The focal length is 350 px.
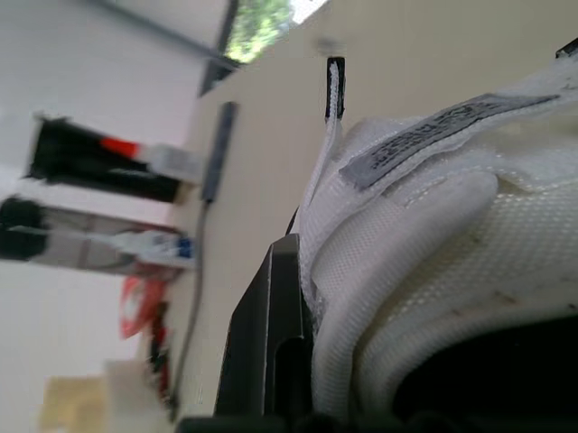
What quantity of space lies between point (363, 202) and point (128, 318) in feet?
1.839

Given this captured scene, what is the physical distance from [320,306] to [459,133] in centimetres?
4.1

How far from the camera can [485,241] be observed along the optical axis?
56 mm

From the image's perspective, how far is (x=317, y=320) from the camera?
0.061 metres

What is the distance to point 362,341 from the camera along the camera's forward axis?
0.187 ft

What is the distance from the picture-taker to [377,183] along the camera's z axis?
0.064 m

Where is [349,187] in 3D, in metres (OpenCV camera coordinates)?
(0.011, -0.006, 0.067)

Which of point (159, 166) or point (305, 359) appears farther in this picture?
point (159, 166)

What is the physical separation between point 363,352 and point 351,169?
0.034m

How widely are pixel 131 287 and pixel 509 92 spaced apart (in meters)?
0.581

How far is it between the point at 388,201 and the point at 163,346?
18.51 inches

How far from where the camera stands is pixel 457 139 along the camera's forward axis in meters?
0.064

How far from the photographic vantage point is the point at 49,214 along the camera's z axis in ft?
1.359

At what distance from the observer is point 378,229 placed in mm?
61

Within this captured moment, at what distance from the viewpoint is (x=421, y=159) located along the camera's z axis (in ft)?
0.210

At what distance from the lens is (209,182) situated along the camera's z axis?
1.406 feet

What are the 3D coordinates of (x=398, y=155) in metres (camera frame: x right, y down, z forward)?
(0.020, -0.012, 0.067)

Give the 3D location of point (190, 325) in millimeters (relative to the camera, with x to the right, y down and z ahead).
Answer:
(-115, 120, 394)

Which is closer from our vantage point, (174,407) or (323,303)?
(323,303)

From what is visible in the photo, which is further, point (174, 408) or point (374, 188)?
point (174, 408)
